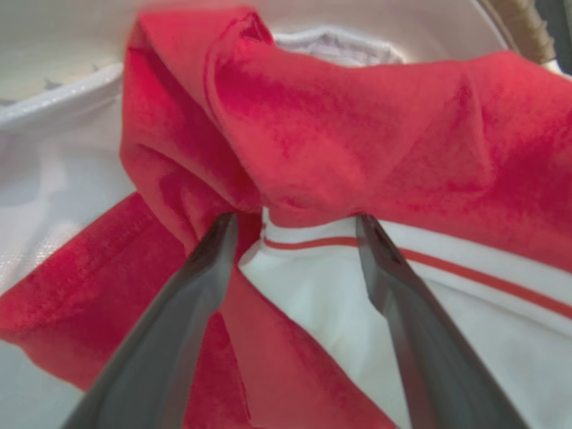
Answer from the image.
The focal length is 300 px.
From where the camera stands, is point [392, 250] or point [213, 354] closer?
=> Point [392, 250].
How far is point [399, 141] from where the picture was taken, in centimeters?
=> 8.5 centimetres or so.
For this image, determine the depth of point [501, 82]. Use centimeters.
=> Its depth is about 8.3 centimetres.
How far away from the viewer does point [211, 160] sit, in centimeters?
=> Around 9.0 centimetres.
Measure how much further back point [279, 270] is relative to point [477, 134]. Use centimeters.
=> It's 2.4 centimetres deeper.
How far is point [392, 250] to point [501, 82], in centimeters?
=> Around 5.8 centimetres, point to point.
